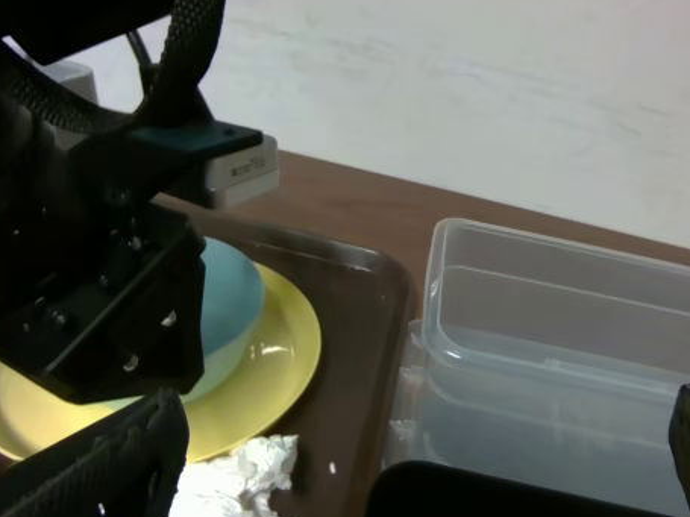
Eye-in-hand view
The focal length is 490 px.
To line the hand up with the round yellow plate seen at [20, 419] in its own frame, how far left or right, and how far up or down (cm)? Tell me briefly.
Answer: Go 20.0cm to the left and 10.7cm down.
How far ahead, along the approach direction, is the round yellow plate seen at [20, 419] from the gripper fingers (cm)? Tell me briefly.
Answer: That'd be 11.4cm.
